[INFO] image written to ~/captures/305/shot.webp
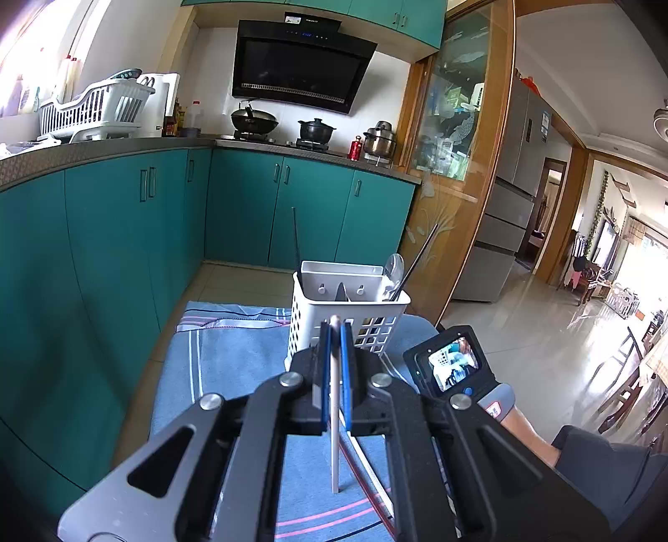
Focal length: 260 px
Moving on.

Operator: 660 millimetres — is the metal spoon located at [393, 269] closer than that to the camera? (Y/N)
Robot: Y
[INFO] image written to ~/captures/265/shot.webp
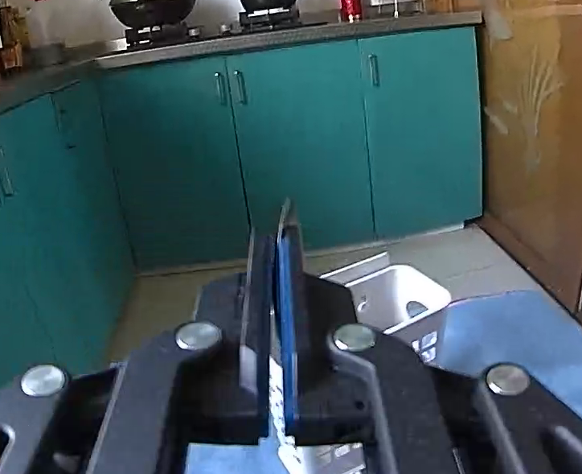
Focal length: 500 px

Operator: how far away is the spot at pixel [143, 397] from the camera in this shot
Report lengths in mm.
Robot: approx. 70 millimetres
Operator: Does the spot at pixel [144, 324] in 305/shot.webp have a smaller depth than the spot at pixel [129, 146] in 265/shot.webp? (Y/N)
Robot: Y
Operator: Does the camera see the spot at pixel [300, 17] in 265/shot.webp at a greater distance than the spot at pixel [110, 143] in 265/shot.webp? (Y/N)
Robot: Y
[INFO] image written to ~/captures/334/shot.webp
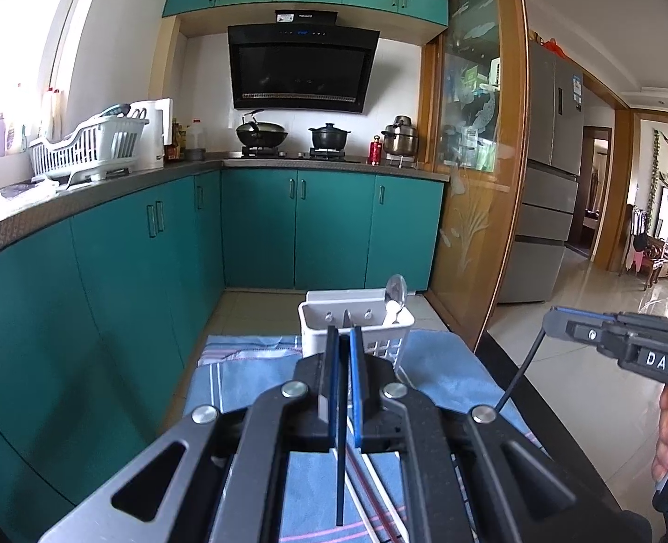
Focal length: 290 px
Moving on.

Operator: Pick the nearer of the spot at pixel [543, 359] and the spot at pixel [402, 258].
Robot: the spot at pixel [543, 359]
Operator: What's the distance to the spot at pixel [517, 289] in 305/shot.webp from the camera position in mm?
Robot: approx. 2460 millimetres
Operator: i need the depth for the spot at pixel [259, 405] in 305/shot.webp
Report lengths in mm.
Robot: approx. 62 millimetres
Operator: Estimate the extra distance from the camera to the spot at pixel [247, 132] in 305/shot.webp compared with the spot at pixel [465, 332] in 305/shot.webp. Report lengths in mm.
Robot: approx. 1116 millimetres
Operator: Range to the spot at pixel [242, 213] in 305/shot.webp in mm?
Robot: approx. 1416 millimetres
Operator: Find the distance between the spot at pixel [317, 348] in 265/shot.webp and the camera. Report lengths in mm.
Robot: approx. 89 millimetres
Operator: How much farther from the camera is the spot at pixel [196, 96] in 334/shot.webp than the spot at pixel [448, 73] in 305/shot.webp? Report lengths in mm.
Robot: 367 millimetres
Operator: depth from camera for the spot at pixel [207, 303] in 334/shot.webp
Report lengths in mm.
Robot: approx. 1304 millimetres
